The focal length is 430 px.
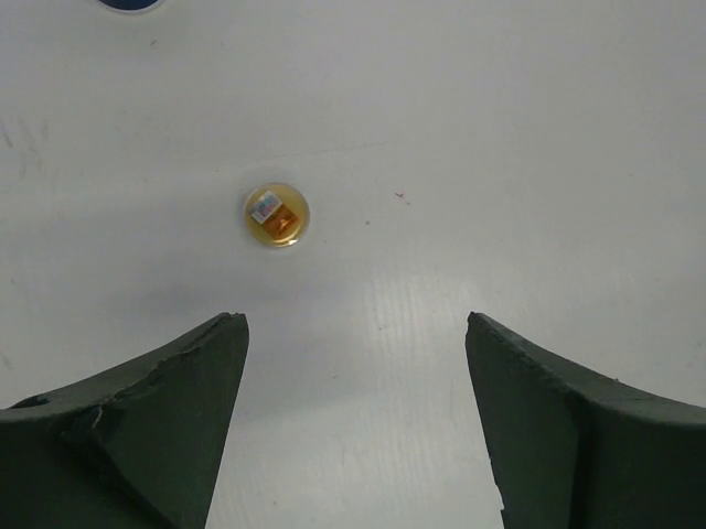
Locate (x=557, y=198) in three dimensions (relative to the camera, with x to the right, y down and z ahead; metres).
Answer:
(0.140, -0.048, 0.296)

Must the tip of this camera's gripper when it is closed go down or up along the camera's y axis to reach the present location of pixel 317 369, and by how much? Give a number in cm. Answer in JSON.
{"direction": "down", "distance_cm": 4.4}

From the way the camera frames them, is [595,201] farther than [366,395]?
Yes

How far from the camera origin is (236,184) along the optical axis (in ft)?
0.860

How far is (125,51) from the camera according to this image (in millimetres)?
255

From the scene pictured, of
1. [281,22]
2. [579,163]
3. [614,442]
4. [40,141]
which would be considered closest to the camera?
[614,442]

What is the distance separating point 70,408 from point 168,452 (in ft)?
0.098

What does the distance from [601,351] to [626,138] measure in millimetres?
152

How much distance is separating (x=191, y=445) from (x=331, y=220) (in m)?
0.185

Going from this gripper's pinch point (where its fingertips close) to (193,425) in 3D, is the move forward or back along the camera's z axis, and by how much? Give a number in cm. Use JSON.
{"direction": "back", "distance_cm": 4.7}

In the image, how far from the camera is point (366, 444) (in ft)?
0.881

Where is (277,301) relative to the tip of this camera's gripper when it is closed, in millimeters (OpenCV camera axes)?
(-46, 2, 114)

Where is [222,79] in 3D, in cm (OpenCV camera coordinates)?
(-8.0, -11.6, 26.3)

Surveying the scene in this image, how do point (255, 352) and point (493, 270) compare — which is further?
point (493, 270)

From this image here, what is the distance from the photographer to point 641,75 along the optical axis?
1.016 feet

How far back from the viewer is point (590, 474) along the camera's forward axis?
67mm

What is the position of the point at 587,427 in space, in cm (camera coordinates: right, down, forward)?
(3.7, 2.5, 6.8)

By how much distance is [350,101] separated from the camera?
0.275 meters

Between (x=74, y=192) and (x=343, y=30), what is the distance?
0.192m

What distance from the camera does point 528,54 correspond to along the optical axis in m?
0.296

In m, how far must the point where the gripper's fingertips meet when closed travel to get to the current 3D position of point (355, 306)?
0.122

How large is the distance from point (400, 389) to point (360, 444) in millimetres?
42

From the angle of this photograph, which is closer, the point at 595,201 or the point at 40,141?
the point at 40,141

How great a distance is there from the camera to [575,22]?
0.303 meters

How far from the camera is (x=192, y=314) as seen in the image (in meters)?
0.255

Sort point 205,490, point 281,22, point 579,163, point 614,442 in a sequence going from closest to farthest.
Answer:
point 614,442, point 205,490, point 281,22, point 579,163

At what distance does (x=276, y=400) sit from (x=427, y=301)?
11.2 centimetres
